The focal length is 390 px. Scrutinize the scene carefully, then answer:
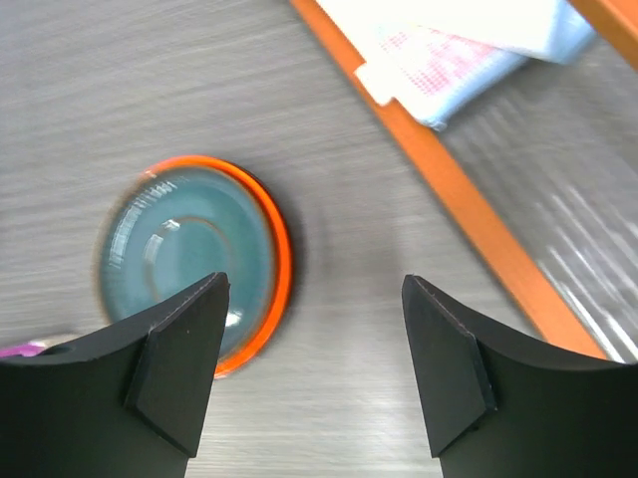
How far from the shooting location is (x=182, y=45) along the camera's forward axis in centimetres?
31.7

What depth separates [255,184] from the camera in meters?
0.256

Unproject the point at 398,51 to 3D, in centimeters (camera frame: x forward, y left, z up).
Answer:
(23.4, -4.7, 11.3)

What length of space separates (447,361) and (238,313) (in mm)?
177

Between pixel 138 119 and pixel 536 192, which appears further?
pixel 138 119

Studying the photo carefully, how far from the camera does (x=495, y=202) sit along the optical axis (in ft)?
0.811

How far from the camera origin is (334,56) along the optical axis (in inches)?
10.36

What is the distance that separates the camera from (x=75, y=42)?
345 millimetres

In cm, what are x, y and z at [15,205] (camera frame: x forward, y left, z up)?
(34.2, 27.0, 2.9)

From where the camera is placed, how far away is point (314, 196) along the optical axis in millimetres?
278

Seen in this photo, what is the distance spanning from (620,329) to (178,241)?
28.1 centimetres

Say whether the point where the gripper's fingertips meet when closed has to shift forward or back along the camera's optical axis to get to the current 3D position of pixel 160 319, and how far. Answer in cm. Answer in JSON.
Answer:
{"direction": "back", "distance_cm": 5.2}

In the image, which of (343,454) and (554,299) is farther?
(343,454)

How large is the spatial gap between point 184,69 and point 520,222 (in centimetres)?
27.7

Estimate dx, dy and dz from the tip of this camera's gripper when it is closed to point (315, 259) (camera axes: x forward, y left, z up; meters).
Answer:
(0.123, 0.001, 0.003)

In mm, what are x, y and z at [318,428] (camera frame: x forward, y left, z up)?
(260, 1, -127)

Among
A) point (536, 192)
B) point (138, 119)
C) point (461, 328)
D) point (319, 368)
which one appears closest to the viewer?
point (461, 328)

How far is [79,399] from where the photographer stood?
0.198 ft

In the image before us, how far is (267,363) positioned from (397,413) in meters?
0.093

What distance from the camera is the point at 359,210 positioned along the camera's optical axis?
26.9 centimetres

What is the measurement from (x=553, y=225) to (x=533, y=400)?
0.213 metres

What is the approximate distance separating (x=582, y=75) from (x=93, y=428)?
0.300 m

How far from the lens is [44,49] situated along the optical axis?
1.156 feet

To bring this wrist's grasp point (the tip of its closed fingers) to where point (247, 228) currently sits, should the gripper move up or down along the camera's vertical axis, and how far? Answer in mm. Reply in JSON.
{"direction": "up", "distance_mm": 24}

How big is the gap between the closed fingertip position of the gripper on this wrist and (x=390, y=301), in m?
0.121

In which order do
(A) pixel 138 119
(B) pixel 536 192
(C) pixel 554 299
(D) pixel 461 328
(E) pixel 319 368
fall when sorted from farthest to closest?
(A) pixel 138 119 → (E) pixel 319 368 → (B) pixel 536 192 → (C) pixel 554 299 → (D) pixel 461 328
